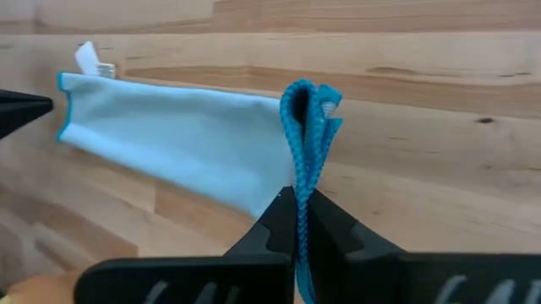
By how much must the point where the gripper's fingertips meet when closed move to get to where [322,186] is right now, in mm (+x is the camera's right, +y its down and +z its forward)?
(23, 5, 90)

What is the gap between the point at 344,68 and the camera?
0.189 metres

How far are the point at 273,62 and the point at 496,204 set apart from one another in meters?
0.171

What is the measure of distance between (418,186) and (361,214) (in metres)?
0.041

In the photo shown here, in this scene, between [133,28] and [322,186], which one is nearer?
[322,186]

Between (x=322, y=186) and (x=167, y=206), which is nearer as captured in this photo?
(x=322, y=186)

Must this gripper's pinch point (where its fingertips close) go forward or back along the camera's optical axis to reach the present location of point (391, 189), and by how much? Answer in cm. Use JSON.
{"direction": "forward", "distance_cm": 6.8}

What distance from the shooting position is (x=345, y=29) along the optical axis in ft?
0.615

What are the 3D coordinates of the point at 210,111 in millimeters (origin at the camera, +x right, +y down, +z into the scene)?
(-57, -37, 241)

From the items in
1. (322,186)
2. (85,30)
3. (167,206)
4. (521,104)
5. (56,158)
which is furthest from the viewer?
(56,158)

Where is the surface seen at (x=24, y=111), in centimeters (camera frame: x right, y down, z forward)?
(-31.3, -5.3, 34.0)

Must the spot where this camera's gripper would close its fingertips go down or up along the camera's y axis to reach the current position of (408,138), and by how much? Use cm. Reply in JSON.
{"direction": "up", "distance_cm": 2.9}

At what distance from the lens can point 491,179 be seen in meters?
0.153

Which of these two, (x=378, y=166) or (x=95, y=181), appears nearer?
(x=378, y=166)

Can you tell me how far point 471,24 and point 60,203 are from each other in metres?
0.486

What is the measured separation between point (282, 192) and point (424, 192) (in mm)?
111

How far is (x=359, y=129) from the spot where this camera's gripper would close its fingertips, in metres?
0.096

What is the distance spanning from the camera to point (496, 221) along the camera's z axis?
5.99 inches

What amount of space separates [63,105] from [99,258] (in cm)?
20.6

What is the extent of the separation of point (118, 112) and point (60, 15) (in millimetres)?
184

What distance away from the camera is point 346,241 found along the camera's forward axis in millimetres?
65

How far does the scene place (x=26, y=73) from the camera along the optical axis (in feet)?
1.340

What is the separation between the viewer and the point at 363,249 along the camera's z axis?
6.1 cm

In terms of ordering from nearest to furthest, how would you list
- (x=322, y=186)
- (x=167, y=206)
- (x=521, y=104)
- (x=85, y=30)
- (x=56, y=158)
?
1. (x=521, y=104)
2. (x=322, y=186)
3. (x=167, y=206)
4. (x=85, y=30)
5. (x=56, y=158)

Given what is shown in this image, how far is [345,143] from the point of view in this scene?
0.624 ft

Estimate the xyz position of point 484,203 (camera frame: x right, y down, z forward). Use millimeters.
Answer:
(119, 28, 155)

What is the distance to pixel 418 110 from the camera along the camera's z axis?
169 millimetres
